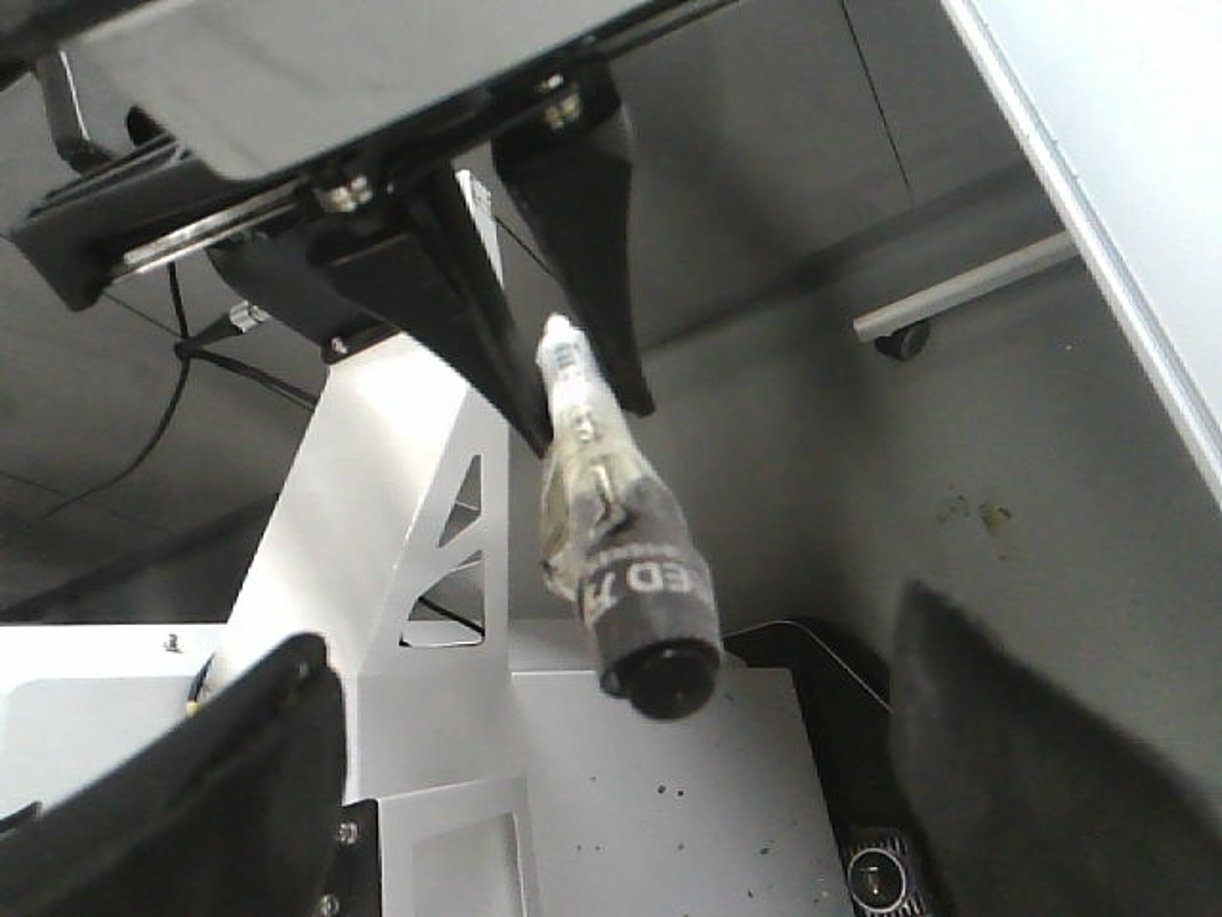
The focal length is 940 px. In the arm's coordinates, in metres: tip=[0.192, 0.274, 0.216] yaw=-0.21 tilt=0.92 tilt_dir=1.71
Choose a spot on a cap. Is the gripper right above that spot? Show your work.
Cap: at (663, 679)
Where the gripper would land: (663, 711)
Gap right in the image ~ 0.000 m
Gap up in the image ~ 0.004 m
Image right, in the arm's axes = (cos(yaw), sin(yaw)) = (cos(-0.21), sin(-0.21)) = (0.978, -0.208)
Image up, in the arm's axes = (-sin(yaw), cos(yaw)) = (0.208, 0.978)
Move = gap right * image right + gap up * image up = 0.000 * (0.978, -0.208) + 0.004 * (0.208, 0.978) = (0.001, 0.004) m
Goal = tip + move = (0.192, 0.274) + (0.001, 0.004) = (0.193, 0.278) m
Length of the move = sqrt(0.001**2 + 0.004**2) = 0.004 m
Lined up (within 0.02 m)? 0.004 < 0.02, so yes
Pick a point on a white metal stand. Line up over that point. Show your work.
White metal stand: at (442, 554)
Where the gripper would land: (663, 711)
Gap right in the image ~ -0.246 m
Gap up in the image ~ 0.159 m
Image right, in the arm's axes = (cos(yaw), sin(yaw)) = (cos(-0.21), sin(-0.21)) = (0.978, -0.208)
Image up, in the arm's axes = (-sin(yaw), cos(yaw)) = (0.208, 0.978)
Move = gap right * image right + gap up * image up = -0.246 * (0.978, -0.208) + 0.159 * (0.208, 0.978) = (-0.208, 0.207) m
Goal = tip + move = (0.192, 0.274) + (-0.208, 0.207) = (-0.016, 0.481) m
Length of the move = sqrt((-0.208)**2 + 0.207**2) = 0.293 m
Lined up before the move (within 0.02 m)? 0.293 >= 0.02, so no
